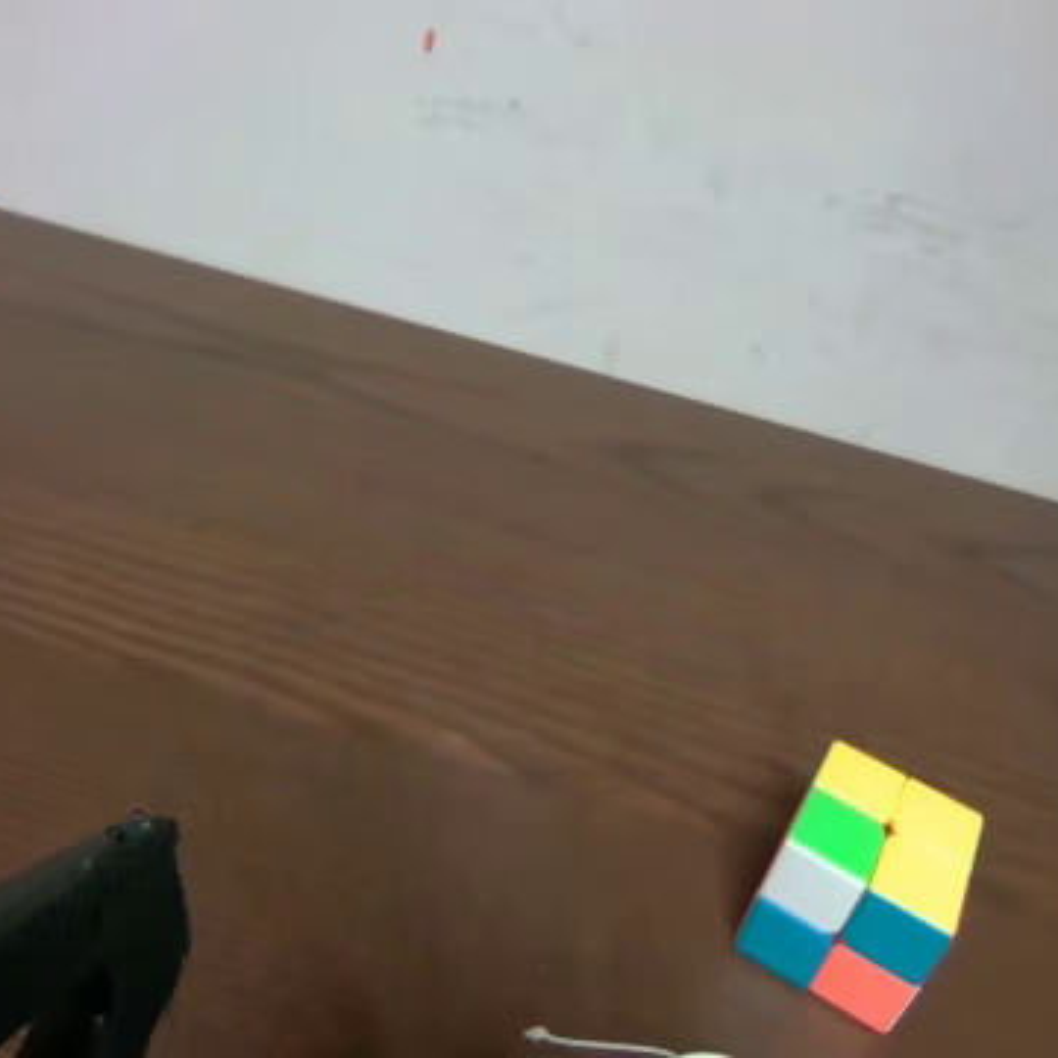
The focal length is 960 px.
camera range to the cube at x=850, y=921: 26.0 cm
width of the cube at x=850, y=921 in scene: 4.9 cm
